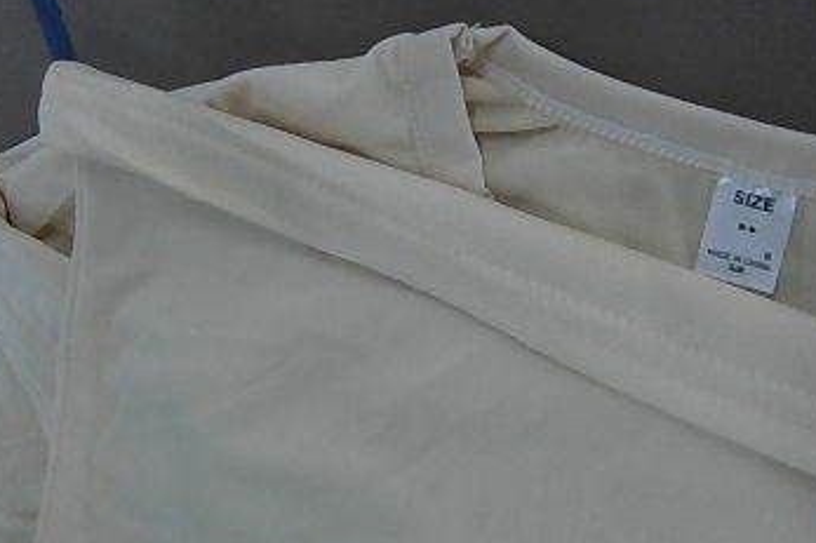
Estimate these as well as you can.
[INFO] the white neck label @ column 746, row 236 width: 2.1 cm
